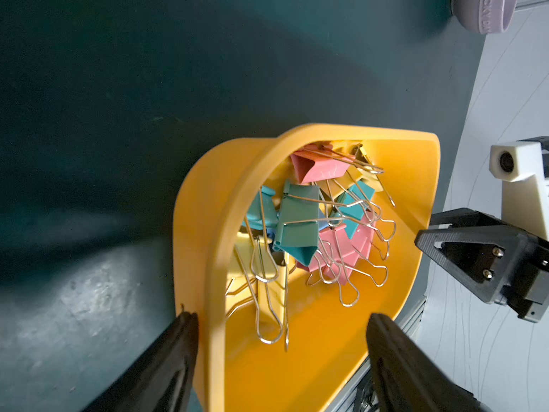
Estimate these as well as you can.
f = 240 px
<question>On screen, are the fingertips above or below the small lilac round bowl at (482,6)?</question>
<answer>Below</answer>
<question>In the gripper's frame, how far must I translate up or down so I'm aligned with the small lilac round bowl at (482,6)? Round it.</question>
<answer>15 cm up</answer>
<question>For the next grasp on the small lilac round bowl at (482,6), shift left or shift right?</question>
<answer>Right</answer>
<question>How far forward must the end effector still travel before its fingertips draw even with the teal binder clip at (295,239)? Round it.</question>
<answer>6 cm</answer>
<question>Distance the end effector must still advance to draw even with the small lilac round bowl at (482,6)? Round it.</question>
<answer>29 cm</answer>
